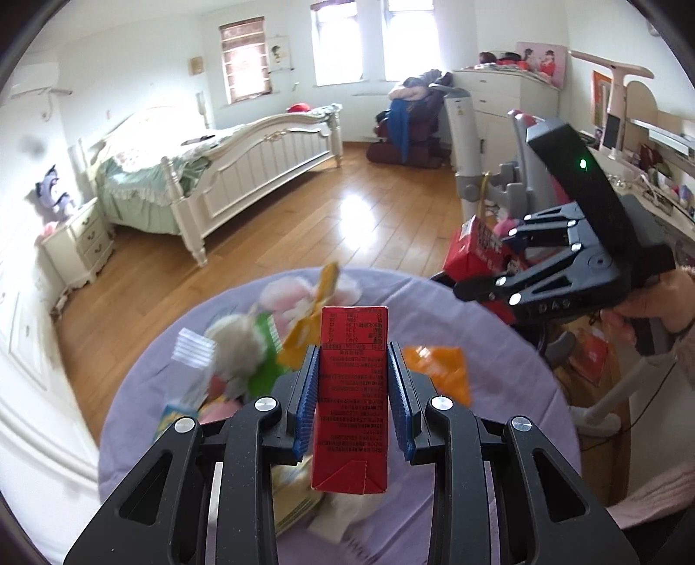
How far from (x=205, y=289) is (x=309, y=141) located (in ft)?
5.284

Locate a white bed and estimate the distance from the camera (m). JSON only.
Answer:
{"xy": [244, 174], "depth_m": 1.580}

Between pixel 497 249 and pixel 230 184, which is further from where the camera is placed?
pixel 230 184

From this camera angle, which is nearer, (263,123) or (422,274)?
(422,274)

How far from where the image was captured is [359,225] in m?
1.636

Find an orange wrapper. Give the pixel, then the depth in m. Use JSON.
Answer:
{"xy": [439, 369], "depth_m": 0.245}

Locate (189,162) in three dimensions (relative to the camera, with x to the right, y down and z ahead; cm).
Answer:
(-90.1, -72.0, 119.1)

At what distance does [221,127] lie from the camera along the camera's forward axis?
10.079ft

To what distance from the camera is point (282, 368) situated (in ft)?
0.860

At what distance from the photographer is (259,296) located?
1.222 ft

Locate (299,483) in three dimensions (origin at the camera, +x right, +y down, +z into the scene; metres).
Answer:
(-0.037, 0.141, 0.158)

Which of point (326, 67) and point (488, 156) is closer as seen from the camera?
point (488, 156)

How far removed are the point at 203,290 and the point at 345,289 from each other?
119.1 cm

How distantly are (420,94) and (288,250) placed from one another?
1999mm

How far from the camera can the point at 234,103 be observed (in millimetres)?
2946

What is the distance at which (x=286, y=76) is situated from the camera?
291.3 cm

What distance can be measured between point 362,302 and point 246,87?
4218 mm

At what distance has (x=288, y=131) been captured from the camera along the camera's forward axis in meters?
1.825

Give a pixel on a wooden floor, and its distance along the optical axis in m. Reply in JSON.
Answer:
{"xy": [277, 244], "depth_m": 1.547}

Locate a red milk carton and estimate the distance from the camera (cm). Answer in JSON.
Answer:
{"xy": [352, 390], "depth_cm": 10.7}

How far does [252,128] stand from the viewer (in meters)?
1.488
